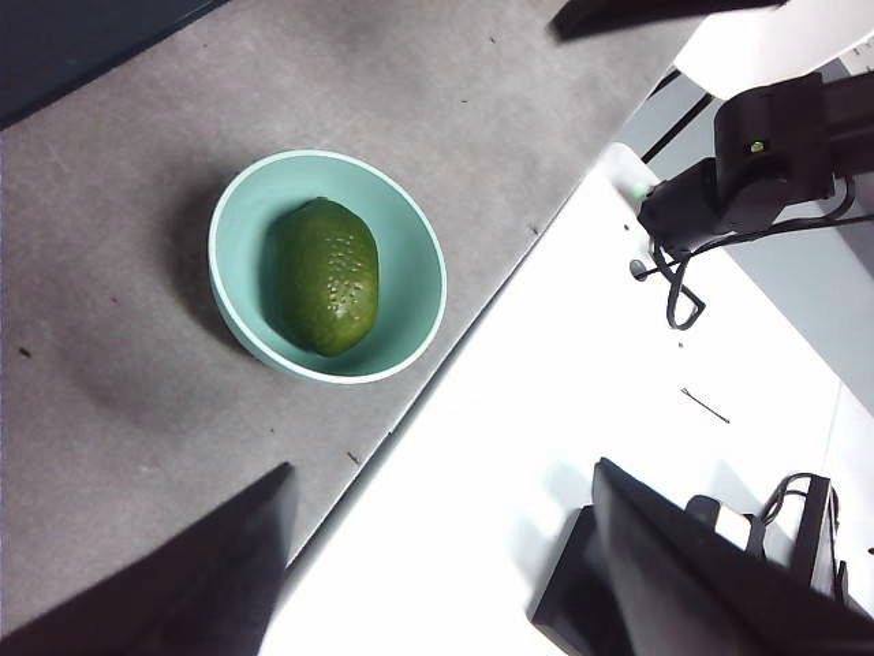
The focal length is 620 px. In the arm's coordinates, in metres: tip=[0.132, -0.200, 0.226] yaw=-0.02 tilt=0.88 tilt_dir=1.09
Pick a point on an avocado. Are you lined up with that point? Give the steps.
Avocado: at (320, 278)
Going straight down, the gripper lands at: (245, 548)
Offset right in the picture ≈ 0.011 m
Offset up in the picture ≈ 0.118 m
Picture right, in the arm's axes = (cos(yaw), sin(yaw)) = (cos(-0.02), sin(-0.02)) = (1.000, -0.020)
Picture up, in the arm's axes = (-sin(yaw), cos(yaw)) = (0.020, 1.000)
Move = offset right * picture right + offset up * picture up = 0.011 * (1.000, -0.020) + 0.118 * (0.020, 1.000) = (0.013, 0.118) m
New position = tip + move = (0.132, -0.200) + (0.013, 0.118) = (0.145, -0.082) m
Length of the move = sqrt(0.013^2 + 0.118^2) = 0.119 m
Lined up (within 0.02 m)? 0.119 >= 0.02, so no
